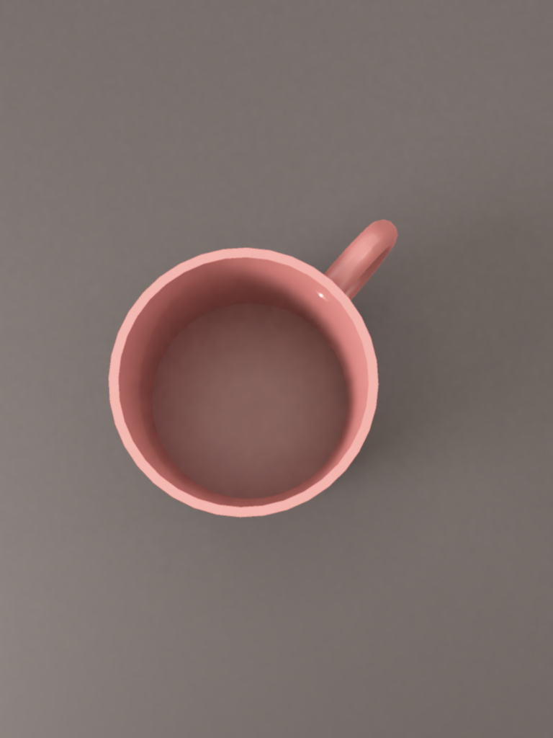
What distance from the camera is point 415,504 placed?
0.503 metres

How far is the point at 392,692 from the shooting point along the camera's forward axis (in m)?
0.497

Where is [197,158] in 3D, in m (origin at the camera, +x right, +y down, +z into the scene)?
(-0.033, -0.087, 0.515)

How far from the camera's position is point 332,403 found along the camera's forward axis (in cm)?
50.3

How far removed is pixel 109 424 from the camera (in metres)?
0.506

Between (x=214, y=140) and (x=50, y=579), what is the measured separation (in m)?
0.191

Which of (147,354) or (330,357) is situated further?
(330,357)

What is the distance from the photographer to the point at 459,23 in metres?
0.520

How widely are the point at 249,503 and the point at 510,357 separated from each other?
0.141 meters

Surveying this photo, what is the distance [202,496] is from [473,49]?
230mm

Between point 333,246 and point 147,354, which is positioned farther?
point 333,246

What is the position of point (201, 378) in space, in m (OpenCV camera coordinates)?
(-0.030, 0.004, 0.503)

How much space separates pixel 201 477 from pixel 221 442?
0.052ft

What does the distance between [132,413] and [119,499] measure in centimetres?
8.9

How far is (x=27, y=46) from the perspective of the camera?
518mm

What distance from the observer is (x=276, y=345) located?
0.504m

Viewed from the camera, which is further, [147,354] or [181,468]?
[181,468]

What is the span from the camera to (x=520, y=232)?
512 mm

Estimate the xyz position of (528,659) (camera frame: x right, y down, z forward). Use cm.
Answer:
(10.1, 11.7, 49.9)

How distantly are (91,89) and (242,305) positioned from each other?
0.364ft

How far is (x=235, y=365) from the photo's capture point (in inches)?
19.83
